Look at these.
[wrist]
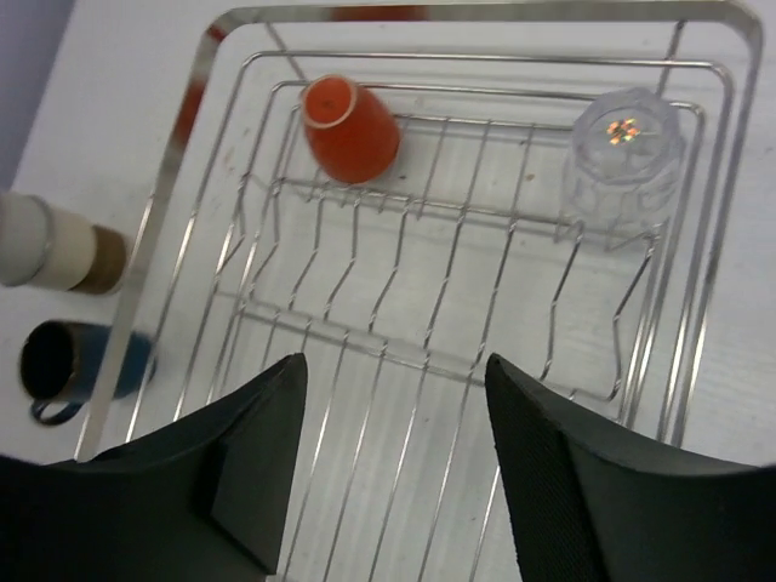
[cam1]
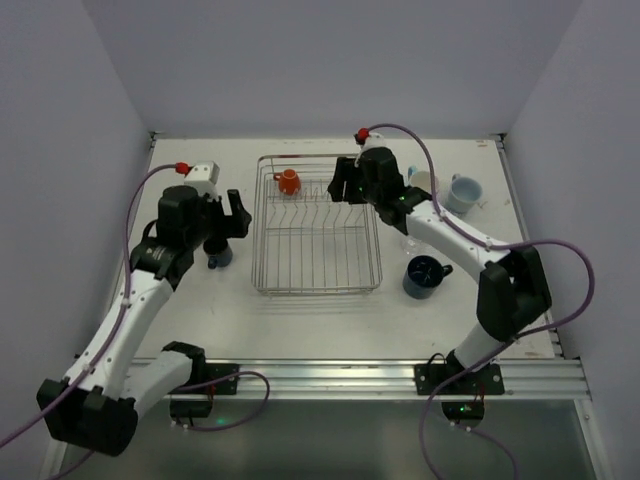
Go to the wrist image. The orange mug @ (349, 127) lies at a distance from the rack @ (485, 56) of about 12.4cm.
